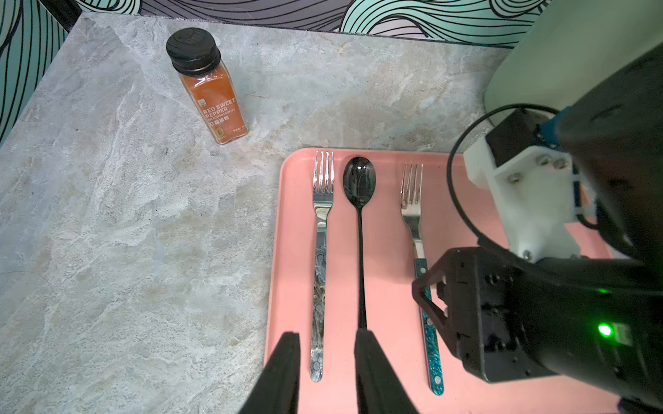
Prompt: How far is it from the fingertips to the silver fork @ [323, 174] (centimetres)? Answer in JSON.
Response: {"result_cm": 20.7}

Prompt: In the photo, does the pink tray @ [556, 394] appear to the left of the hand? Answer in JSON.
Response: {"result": false}

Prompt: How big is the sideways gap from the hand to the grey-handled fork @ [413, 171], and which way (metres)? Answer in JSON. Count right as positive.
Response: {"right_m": 0.108}

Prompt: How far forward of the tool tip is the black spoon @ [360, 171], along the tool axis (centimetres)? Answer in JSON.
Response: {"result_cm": 19.6}

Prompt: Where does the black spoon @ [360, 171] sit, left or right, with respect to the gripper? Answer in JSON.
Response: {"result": "right"}

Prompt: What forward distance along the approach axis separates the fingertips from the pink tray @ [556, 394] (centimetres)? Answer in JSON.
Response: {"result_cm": 5.9}

